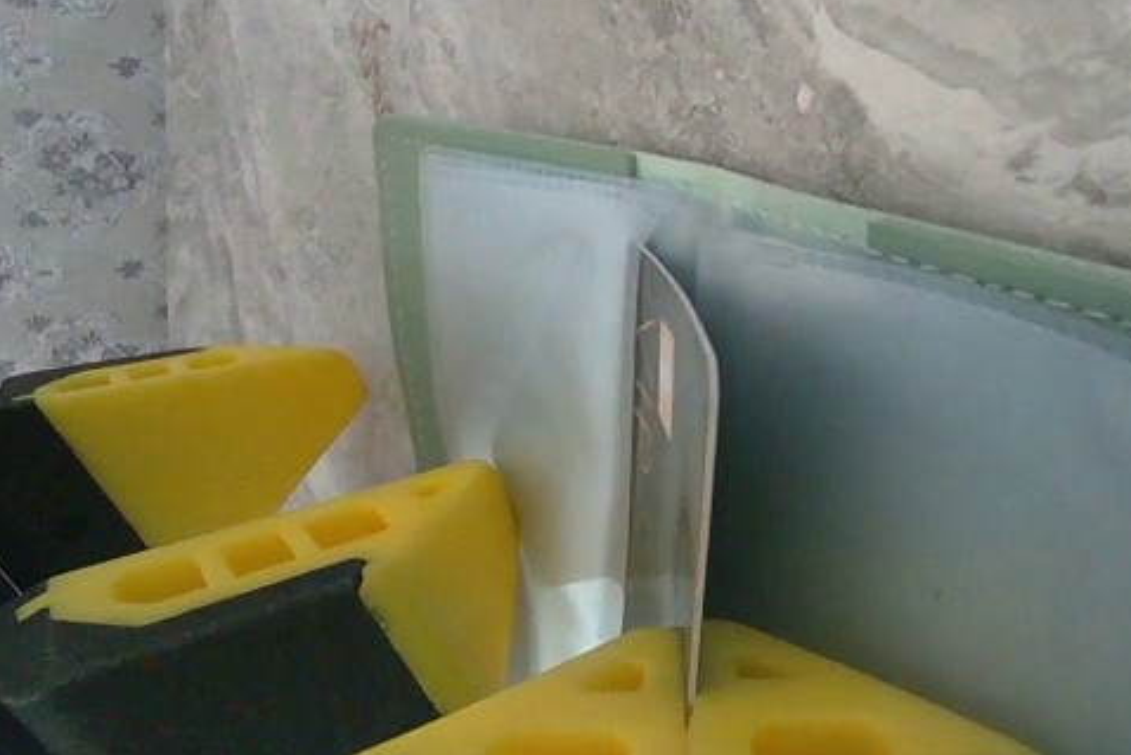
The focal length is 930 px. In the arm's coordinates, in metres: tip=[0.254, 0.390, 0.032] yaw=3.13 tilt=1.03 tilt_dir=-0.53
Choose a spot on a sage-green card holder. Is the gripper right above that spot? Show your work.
Sage-green card holder: at (1101, 306)
Where the gripper would land: (791, 643)
Offset right in the image ≈ 0.037 m
Offset up in the image ≈ 0.035 m
Image right, in the arm's axes = (cos(yaw), sin(yaw)) = (cos(3.13), sin(3.13)) = (-1.000, 0.012)
Image up, in the arm's axes = (-sin(yaw), cos(yaw)) = (-0.012, -1.000)
Move = offset right × image right + offset up × image up = 0.037 × (-1.000, 0.012) + 0.035 × (-0.012, -1.000) = (-0.037, -0.035) m
Goal = tip + move = (0.254, 0.390) + (-0.037, -0.035) = (0.217, 0.355) m
Length of the move = √((-0.037)² + (-0.035)²) = 0.051 m
Lined up (within 0.02 m)? 0.051 ≥ 0.02, so no
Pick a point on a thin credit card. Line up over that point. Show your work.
Thin credit card: at (675, 465)
Where the gripper would land: (791, 643)
Offset right in the image ≈ -0.013 m
Offset up in the image ≈ 0.019 m
Image right, in the arm's axes = (cos(yaw), sin(yaw)) = (cos(3.13), sin(3.13)) = (-1.000, 0.012)
Image up, in the arm's axes = (-sin(yaw), cos(yaw)) = (-0.012, -1.000)
Move = offset right × image right + offset up × image up = -0.013 × (-1.000, 0.012) + 0.019 × (-0.012, -1.000) = (0.013, -0.019) m
Goal = tip + move = (0.254, 0.390) + (0.013, -0.019) = (0.267, 0.371) m
Length of the move = √(0.013² + (-0.019)²) = 0.023 m
Lined up before moving (within 0.02 m)? 0.023 ≥ 0.02, so no
